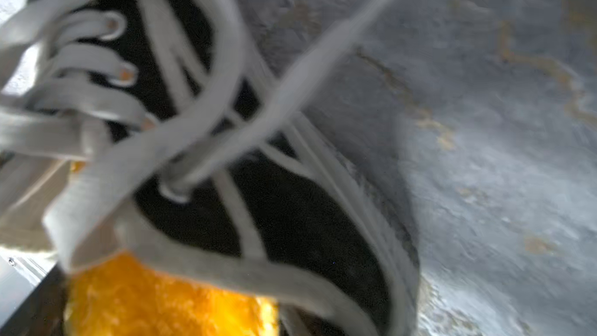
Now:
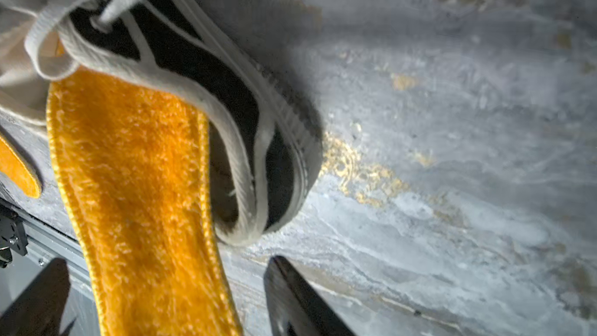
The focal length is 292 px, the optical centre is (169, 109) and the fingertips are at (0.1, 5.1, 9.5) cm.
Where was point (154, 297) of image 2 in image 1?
out of view
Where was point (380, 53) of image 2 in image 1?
[518, 205]
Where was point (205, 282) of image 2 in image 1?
out of view
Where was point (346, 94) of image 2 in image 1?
[449, 232]
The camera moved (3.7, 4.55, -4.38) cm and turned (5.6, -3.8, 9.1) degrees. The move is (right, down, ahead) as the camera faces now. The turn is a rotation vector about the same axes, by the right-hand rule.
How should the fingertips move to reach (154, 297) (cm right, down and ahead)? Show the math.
Same point in image 1: out of view, so can't triangulate
Depth ≈ 12.1 cm
Right of the camera ≈ -0.6 cm
Down from the camera ≈ 7.3 cm
From the fingertips = (right, down, depth) - fingertips = (-0.6, 7.3, 12.1) - (0.1, 5.1, 9.5) = (-0.7, 2.2, 2.6) cm
If I closed now, would that point be between the fingertips? no
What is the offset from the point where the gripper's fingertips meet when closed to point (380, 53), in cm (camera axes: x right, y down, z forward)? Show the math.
Same point in image 1: (518, 205)
Lens distortion: small
Corrected for the turn = (518, 205) rotated by (-5.6, 3.8, -9.1) degrees = (596, 182)
Parallax in x = 596 - 380 = 216 px
Pixels from centre = 596 - 169 = 427 px
Depth = (focal length × move right - pixels from centre × move ahead) / parallax = (292 × 3.7 - 427 × (-4.38)) / 216 = (1080.4 - (-1870.26)) / 216 = 2950.66 / 216 = 13.7 cm
Right of the camera ≈ 9.9 cm
Down from the camera ≈ -2.4 cm
From the fingertips = (right, down, depth) - fingertips = (9.9, -2.4, 13.7) - (0.1, 5.1, 9.5) = (9.8, -7.5, 4.2) cm
If I closed now, would that point be between the fingertips? no
